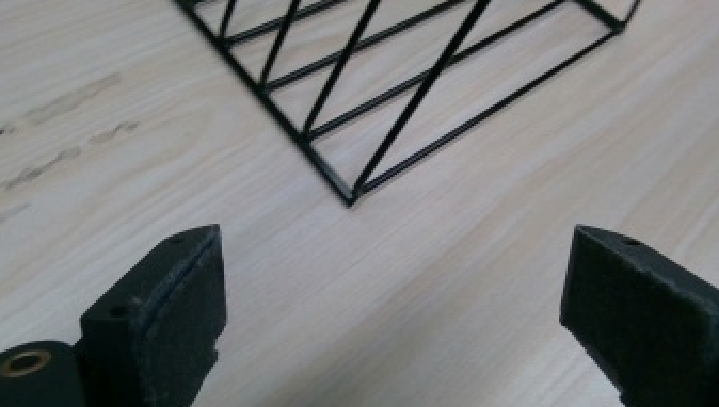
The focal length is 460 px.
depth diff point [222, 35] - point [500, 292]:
3.9cm
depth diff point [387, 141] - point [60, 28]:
-4.2cm
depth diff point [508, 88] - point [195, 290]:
14.6cm
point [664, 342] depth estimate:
6.8cm
